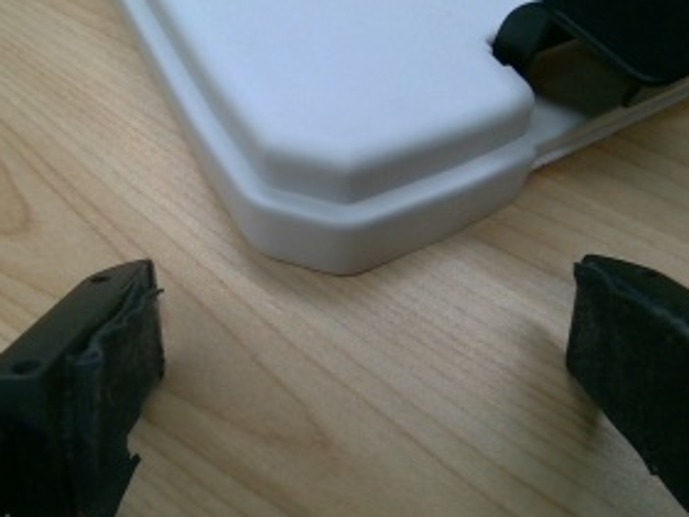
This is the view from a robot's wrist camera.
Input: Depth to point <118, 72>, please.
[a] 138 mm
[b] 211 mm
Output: a
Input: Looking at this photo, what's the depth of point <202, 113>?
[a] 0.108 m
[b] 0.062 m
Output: a
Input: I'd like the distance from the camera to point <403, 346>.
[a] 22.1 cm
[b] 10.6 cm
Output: b
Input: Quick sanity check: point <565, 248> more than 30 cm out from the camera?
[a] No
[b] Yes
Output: a
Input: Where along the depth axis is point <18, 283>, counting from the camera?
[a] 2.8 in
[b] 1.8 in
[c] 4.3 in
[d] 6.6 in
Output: c
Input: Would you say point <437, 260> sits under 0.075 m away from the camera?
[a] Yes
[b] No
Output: b
